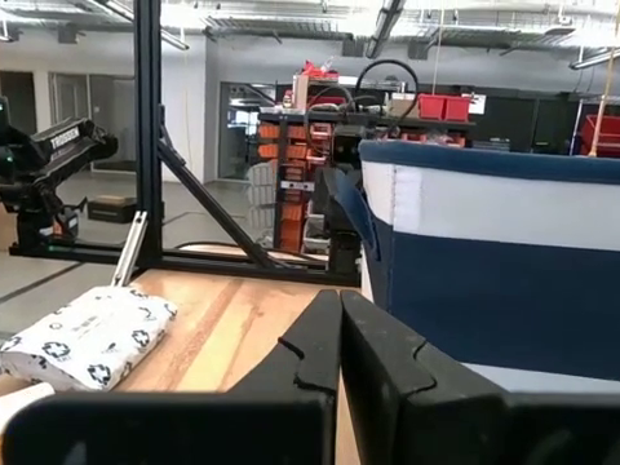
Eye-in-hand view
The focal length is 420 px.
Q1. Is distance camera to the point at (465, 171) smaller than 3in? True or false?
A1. False

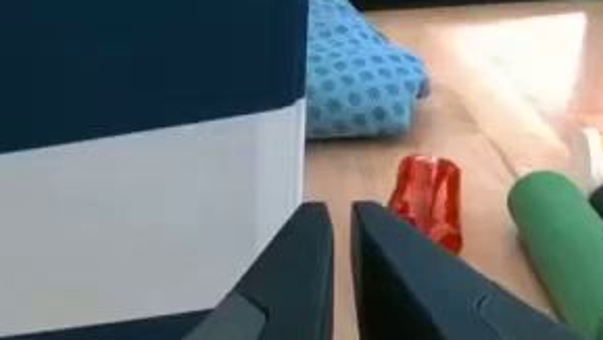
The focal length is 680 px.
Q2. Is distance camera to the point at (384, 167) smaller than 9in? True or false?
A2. False

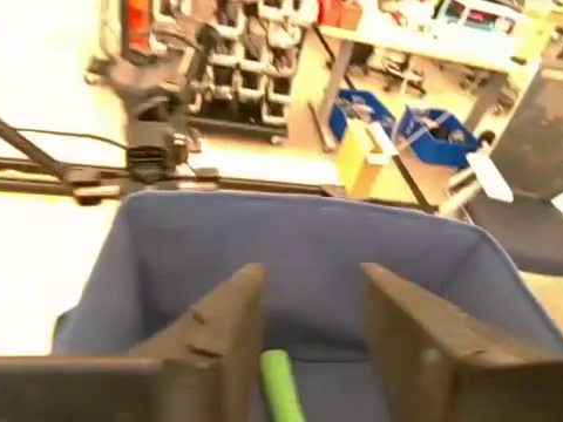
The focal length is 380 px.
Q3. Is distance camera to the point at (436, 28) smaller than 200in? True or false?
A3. True

